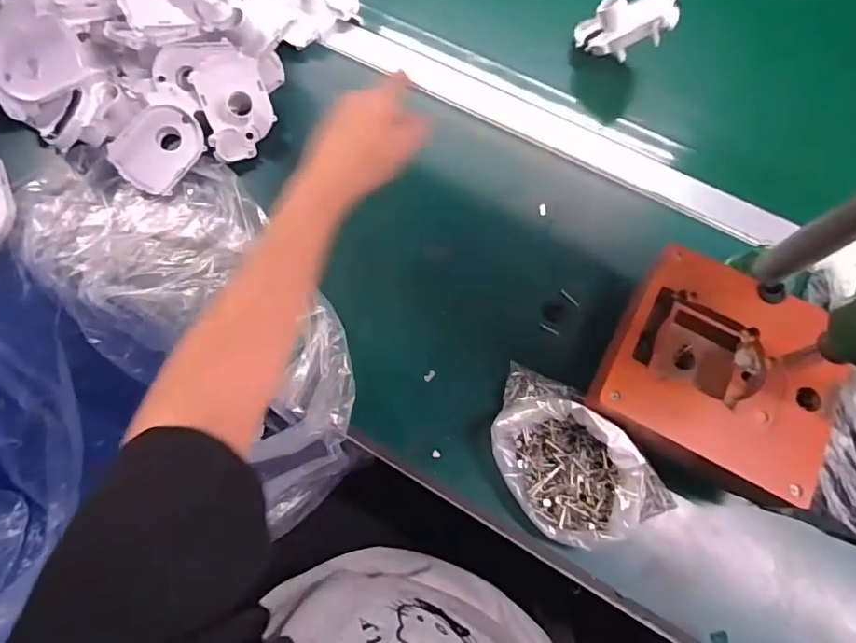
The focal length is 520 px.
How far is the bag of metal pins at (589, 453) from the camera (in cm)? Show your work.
Edges: (511, 362), (634, 526)
Actual size: about 16.1 cm
Size in pixels = sqrt((634 - 511)^2 + (526 - 362)^2) = 205 px
Distance from the camera = focal length * actual size / size in pixels = 520 * 16.1 / 205 = 40.8 cm
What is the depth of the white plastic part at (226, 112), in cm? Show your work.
Edges: (216, 50), (252, 157)
Actual size: about 11.5 cm
Size in pixels = sqrt((252 - 216)^2 + (157 - 50)^2) = 113 px
Distance from the camera = focal length * actual size / size in pixels = 520 * 11.5 / 113 = 52.9 cm
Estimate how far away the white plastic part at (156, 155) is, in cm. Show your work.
Edges: (186, 112), (127, 181)
Actual size: about 9.0 cm
Size in pixels = sqrt((186 - 127)^2 + (181 - 112)^2) = 91 px
Distance from the camera = focal length * actual size / size in pixels = 520 * 9.0 / 91 = 51.4 cm
